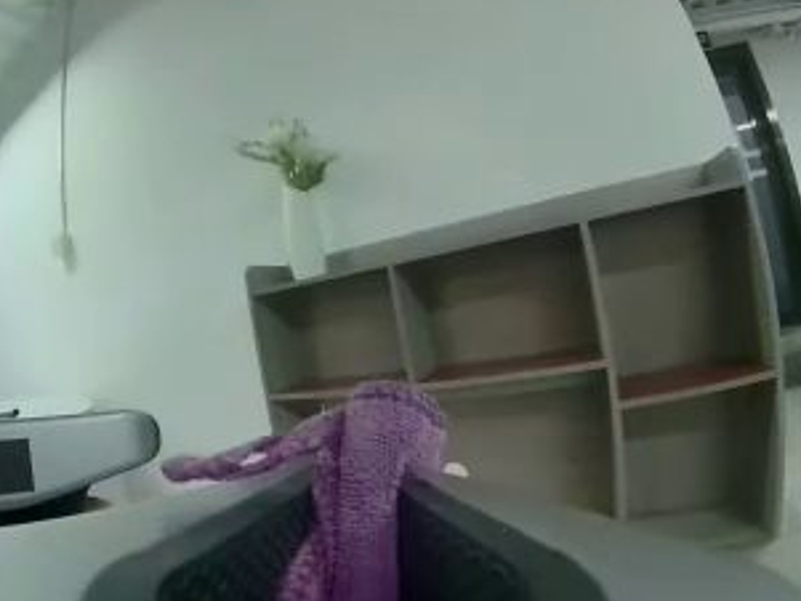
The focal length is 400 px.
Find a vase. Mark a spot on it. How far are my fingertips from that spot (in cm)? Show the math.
Where the fingertips would meet: pixel (332, 454), depth ≈ 10.7 cm
Vase: pixel (304, 240), depth ≈ 75.4 cm
Forward = object depth - fingertip depth = 75.4 - 10.7 = 64.7 cm
Right of the fingertips ≈ -9.2 cm
Down from the fingertips ≈ -10.1 cm
Straight-line distance = sqrt(forward^2 + right^2 + down^2) = sqrt(64.7^2 + (-9.2)^2 + (-10.1)^2) = 66.1 cm
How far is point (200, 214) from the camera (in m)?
1.023
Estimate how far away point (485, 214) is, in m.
0.724
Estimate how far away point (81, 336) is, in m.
1.282
